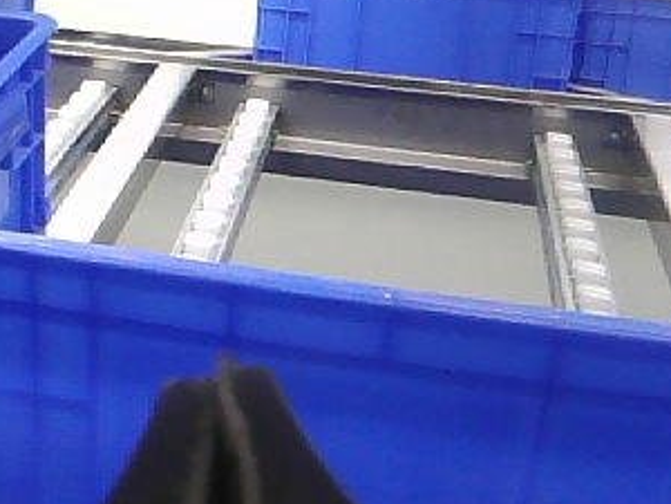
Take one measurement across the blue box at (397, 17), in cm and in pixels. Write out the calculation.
True size: about 42.4 cm
Endpoints: (258, 6), (576, 33)
Apparent size = sqrt((576 - 258)^2 + (33 - 6)^2) = 319 px
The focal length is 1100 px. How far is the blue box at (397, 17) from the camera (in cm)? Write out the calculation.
Depth = focal length * true size / apparent size = 1100 * 42.4 / 319 = 146.2 cm
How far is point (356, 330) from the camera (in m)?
0.481
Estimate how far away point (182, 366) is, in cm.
50.8
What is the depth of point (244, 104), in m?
1.161
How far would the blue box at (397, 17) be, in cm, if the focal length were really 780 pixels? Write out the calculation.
Depth = focal length * true size / apparent size = 780 * 42.4 / 319 = 103.7 cm
